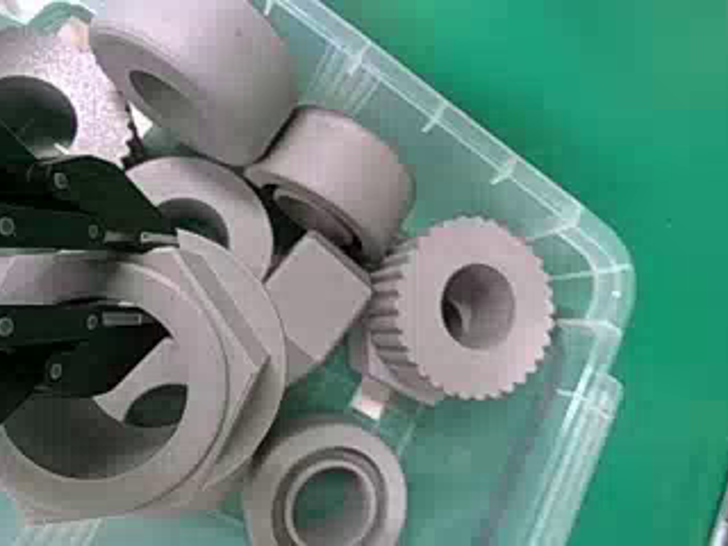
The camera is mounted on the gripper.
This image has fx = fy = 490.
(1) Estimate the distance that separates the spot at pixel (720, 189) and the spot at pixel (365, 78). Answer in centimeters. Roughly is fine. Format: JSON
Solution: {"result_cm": 45}
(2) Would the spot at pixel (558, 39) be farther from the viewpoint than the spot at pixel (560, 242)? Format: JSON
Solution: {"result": true}
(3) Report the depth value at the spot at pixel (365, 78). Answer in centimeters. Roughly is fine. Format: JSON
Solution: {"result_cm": 25}
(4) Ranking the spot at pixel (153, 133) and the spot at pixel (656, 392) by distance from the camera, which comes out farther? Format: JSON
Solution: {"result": "spot at pixel (656, 392)"}
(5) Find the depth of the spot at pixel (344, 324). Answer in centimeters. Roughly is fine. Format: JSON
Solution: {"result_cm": 27}
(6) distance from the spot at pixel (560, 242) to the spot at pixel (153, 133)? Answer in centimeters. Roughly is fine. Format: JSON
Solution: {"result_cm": 27}
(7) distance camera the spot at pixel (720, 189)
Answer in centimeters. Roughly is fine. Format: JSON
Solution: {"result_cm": 51}
